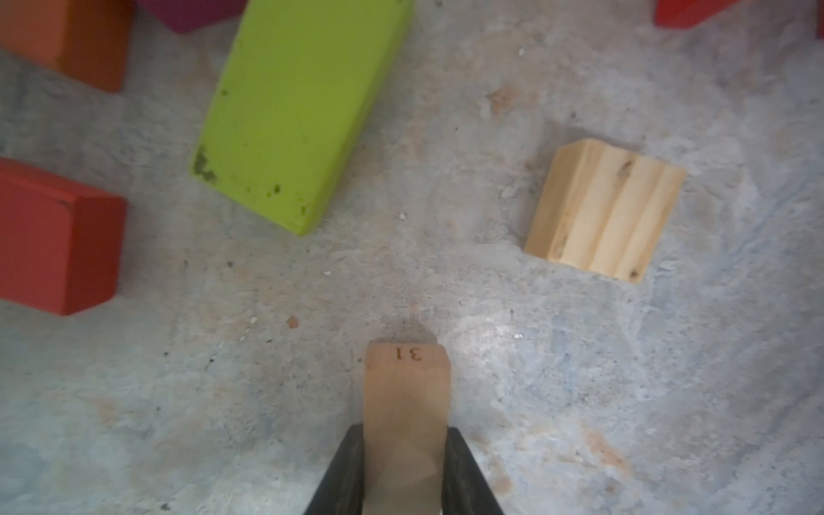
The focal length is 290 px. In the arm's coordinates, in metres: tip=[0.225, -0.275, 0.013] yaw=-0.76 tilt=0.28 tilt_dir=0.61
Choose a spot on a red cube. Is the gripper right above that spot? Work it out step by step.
Red cube: at (58, 236)
Going straight down, the gripper lands at: (394, 441)
Error right in the picture ≈ -0.081 m
Error up in the picture ≈ 0.064 m
Picture right, in the arm's axes = (cos(yaw), sin(yaw)) = (cos(-0.76), sin(-0.76)) = (0.725, -0.689)
Picture up, in the arm's axes = (-sin(yaw), cos(yaw)) = (0.689, 0.725)
Move = error right · picture right + error up · picture up = -0.081 · (0.725, -0.689) + 0.064 · (0.689, 0.725) = (-0.015, 0.102) m
Target = tip + move = (0.225, -0.275) + (-0.015, 0.102) = (0.210, -0.173) m
Distance to move = √((-0.015)² + 0.102²) = 0.103 m
Lined up (within 0.02 m)? 0.103 ≥ 0.02, so no
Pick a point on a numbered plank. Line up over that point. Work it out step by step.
Numbered plank: at (406, 387)
Going straight down, the gripper lands at: (394, 441)
Error right in the picture ≈ 0.003 m
Error up in the picture ≈ 0.023 m
Picture right, in the arm's axes = (cos(yaw), sin(yaw)) = (cos(-0.76), sin(-0.76)) = (0.725, -0.689)
Picture up, in the arm's axes = (-sin(yaw), cos(yaw)) = (0.689, 0.725)
Move = error right · picture right + error up · picture up = 0.003 · (0.725, -0.689) + 0.023 · (0.689, 0.725) = (0.018, 0.015) m
Target = tip + move = (0.225, -0.275) + (0.018, 0.015) = (0.243, -0.260) m
Distance to move = √(0.018² + 0.015²) = 0.023 m
Already lined up (within 0.02 m)? 0.023 ≥ 0.02, so no
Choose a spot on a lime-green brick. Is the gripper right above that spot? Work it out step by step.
Lime-green brick: at (294, 112)
Going straight down, the gripper lands at: (394, 441)
Error right in the picture ≈ -0.024 m
Error up in the picture ≈ 0.089 m
Picture right, in the arm's axes = (cos(yaw), sin(yaw)) = (cos(-0.76), sin(-0.76)) = (0.725, -0.689)
Picture up, in the arm's axes = (-sin(yaw), cos(yaw)) = (0.689, 0.725)
Move = error right · picture right + error up · picture up = -0.024 · (0.725, -0.689) + 0.089 · (0.689, 0.725) = (0.044, 0.081) m
Target = tip + move = (0.225, -0.275) + (0.044, 0.081) = (0.269, -0.194) m
Distance to move = √(0.044² + 0.081²) = 0.092 m
Lined up (within 0.02 m)? 0.092 ≥ 0.02, so no
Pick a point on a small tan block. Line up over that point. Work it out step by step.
Small tan block: at (604, 209)
Going straight down, the gripper lands at: (394, 441)
Error right in the picture ≈ 0.055 m
Error up in the picture ≈ 0.069 m
Picture right, in the arm's axes = (cos(yaw), sin(yaw)) = (cos(-0.76), sin(-0.76)) = (0.725, -0.689)
Picture up, in the arm's axes = (-sin(yaw), cos(yaw)) = (0.689, 0.725)
Move = error right · picture right + error up · picture up = 0.055 · (0.725, -0.689) + 0.069 · (0.689, 0.725) = (0.087, 0.012) m
Target = tip + move = (0.225, -0.275) + (0.087, 0.012) = (0.312, -0.263) m
Distance to move = √(0.087² + 0.012²) = 0.088 m
Already lined up (within 0.02 m)? 0.088 ≥ 0.02, so no
